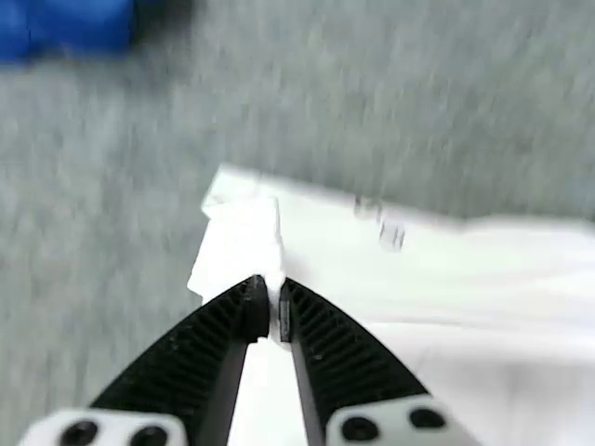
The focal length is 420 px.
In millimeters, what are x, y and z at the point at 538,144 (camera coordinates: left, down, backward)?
(-115, -34, -195)

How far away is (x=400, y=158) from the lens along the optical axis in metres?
0.19

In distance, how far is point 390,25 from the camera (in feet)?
0.65

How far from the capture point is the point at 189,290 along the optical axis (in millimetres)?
188

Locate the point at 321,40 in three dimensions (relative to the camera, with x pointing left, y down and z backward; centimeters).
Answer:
(-1.6, -8.3, -19.8)

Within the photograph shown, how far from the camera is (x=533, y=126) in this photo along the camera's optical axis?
195mm

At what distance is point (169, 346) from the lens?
98 millimetres

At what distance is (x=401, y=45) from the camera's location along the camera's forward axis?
198 mm

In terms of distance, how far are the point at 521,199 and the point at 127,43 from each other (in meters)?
0.19

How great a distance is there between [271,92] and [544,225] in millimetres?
138

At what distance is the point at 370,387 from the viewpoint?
8.4 centimetres

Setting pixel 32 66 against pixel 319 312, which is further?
pixel 32 66

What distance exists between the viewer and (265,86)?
195 millimetres

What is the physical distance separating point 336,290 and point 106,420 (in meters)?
0.11

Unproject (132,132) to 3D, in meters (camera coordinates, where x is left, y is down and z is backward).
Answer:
(0.070, -0.039, -0.193)

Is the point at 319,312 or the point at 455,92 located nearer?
the point at 319,312

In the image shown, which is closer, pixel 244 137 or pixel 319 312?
pixel 319 312

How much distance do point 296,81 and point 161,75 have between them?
0.203ft

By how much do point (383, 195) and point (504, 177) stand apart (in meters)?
0.06

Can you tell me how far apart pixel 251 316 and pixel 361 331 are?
0.03 metres

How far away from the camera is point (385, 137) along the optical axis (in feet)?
0.63
